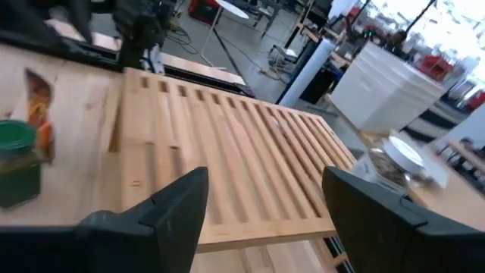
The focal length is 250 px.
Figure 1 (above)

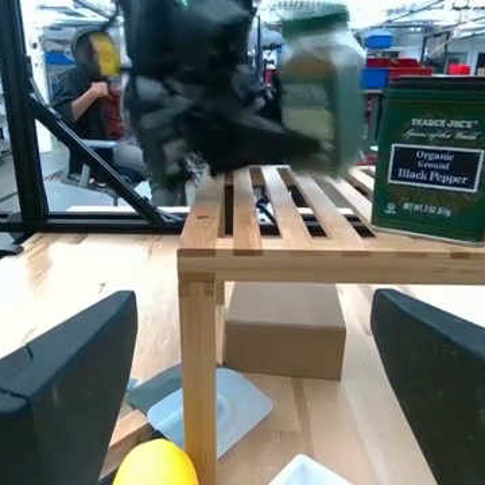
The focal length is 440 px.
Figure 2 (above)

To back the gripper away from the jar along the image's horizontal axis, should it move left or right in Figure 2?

left

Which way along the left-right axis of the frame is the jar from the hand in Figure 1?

left

